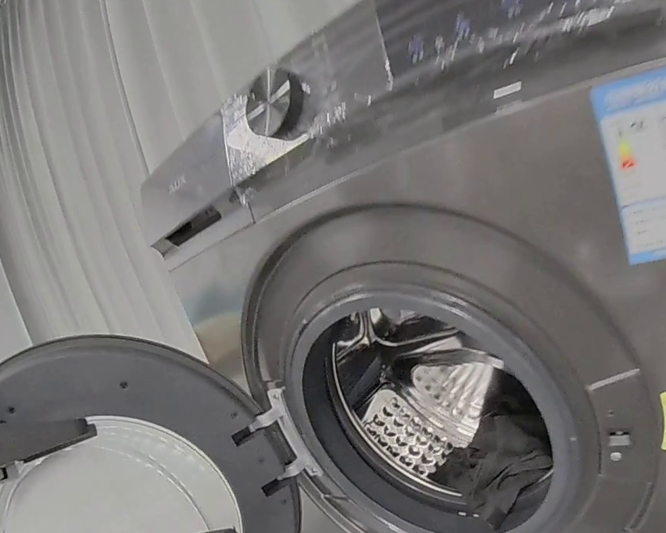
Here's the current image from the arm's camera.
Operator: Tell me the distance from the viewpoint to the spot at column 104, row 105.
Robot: about 52.3 inches
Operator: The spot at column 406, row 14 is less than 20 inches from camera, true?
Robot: yes
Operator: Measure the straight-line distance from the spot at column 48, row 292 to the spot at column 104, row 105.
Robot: about 65.7 inches
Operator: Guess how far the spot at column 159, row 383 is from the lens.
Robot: about 17.0 inches
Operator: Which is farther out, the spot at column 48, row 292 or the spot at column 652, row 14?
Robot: the spot at column 48, row 292
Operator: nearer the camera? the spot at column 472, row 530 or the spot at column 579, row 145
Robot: the spot at column 579, row 145
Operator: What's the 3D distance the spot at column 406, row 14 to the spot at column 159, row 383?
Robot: about 16.5 inches
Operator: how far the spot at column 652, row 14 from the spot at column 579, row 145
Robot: about 3.5 inches
